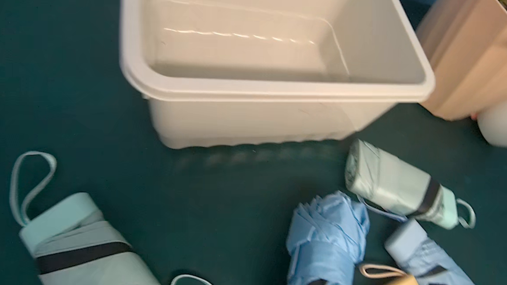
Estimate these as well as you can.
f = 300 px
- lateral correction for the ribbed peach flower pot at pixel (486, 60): 268 mm right
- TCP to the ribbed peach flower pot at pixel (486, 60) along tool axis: 317 mm
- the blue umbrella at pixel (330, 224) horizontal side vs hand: right
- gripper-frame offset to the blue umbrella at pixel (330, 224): 44 mm right / 120 mm down / 141 mm forward
